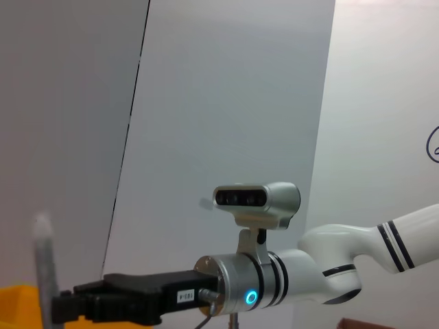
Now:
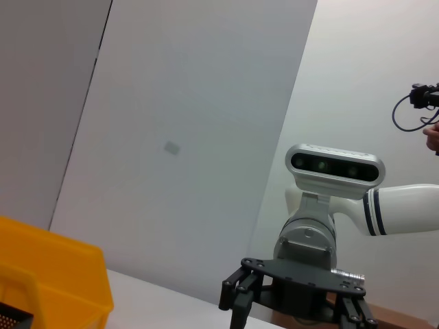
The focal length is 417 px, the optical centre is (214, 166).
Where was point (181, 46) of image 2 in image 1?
[206, 103]
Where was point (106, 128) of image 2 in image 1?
[143, 187]
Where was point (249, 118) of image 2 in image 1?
[278, 162]
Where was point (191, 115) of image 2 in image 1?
[222, 166]
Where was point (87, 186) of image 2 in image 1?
[129, 245]
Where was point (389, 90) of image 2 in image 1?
[420, 117]
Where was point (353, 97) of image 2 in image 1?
[384, 128]
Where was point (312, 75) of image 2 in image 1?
[339, 111]
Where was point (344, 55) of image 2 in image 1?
[369, 88]
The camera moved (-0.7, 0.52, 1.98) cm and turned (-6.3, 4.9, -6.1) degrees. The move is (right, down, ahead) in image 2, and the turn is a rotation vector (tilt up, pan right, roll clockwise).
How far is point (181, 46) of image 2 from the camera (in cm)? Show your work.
Same point in image 1: (206, 103)
Lens distortion: small
Corrected for the turn = (206, 103) rotated by (6.3, -4.9, 6.1) degrees = (179, 52)
Parallax in y = 52 − 46 = 6 px, too small to triangulate
Estimated depth ≈ 86.2 cm
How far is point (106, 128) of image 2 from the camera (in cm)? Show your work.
Same point in image 1: (143, 187)
Lens distortion: small
Corrected for the turn = (143, 187) rotated by (6.3, -4.9, 6.1) degrees = (106, 131)
Parallax in y = 131 − 128 = 3 px, too small to triangulate
Estimated depth ≈ 86.4 cm
